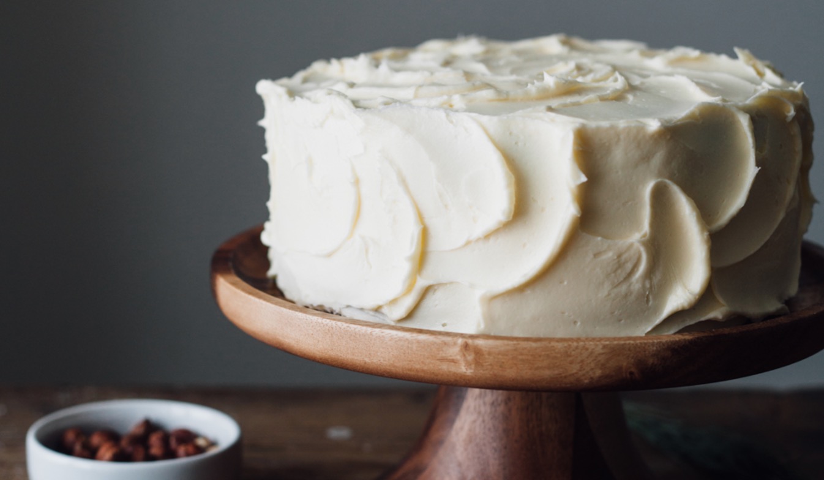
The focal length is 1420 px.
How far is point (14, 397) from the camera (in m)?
0.75
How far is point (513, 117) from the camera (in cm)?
50.8
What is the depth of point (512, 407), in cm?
58.2
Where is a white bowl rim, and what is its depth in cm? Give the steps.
Position in the image: (126, 403)
Edge pixels: (26, 435), (240, 431)
Size in pixels = √((240 - 26)² + (435 - 431)²) = 214 px
Physical size ≈ 9.4 cm
Distance from the camera = focal length × physical size / size in pixels = 1420 × 9.4 / 214 = 62.4 cm
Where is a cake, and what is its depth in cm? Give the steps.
Position in the image: (537, 187)
Edge pixels: (269, 179), (809, 191)
Size in pixels = √((809 - 269)² + (191 - 179)²) = 540 px
Physical size ≈ 20.0 cm
Distance from the camera = focal length × physical size / size in pixels = 1420 × 20.0 / 540 = 52.6 cm
